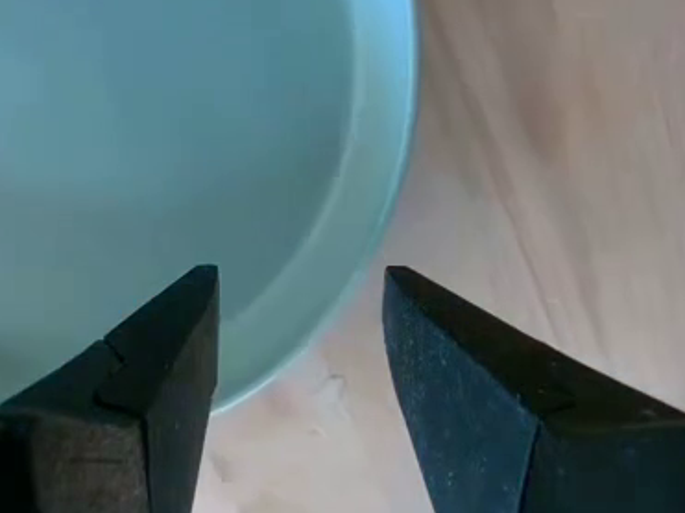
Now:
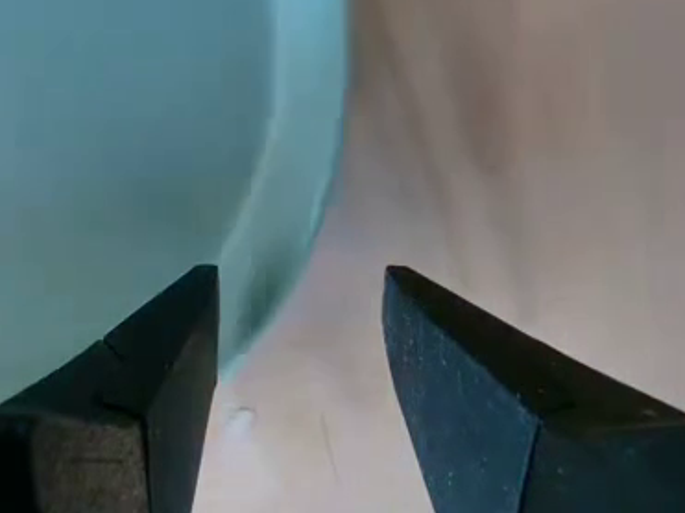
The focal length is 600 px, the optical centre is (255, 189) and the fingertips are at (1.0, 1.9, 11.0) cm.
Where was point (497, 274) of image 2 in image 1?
[562, 259]
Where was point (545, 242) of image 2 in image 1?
[604, 229]
